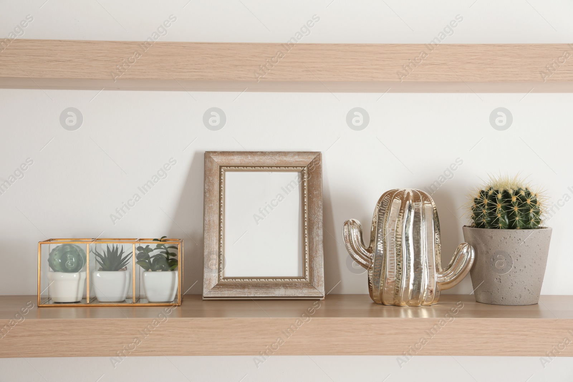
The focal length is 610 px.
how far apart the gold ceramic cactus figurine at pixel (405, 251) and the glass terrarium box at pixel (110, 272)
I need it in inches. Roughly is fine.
17 in
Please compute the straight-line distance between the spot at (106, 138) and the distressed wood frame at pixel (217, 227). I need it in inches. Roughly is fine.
9 in
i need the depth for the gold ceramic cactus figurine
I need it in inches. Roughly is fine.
34 in
